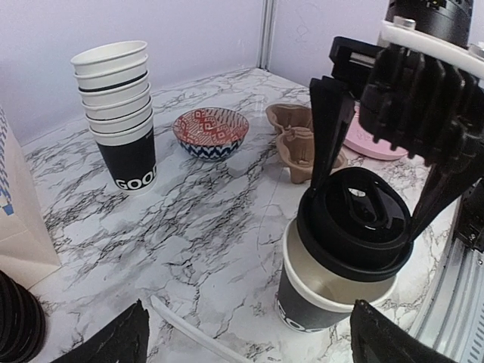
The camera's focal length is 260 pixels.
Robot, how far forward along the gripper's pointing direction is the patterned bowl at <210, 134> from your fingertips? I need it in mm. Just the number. 371
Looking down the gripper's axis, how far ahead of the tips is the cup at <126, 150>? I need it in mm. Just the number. 212
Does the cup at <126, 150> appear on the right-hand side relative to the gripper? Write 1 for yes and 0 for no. 0
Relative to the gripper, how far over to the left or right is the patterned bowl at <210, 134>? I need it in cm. left by 6.5
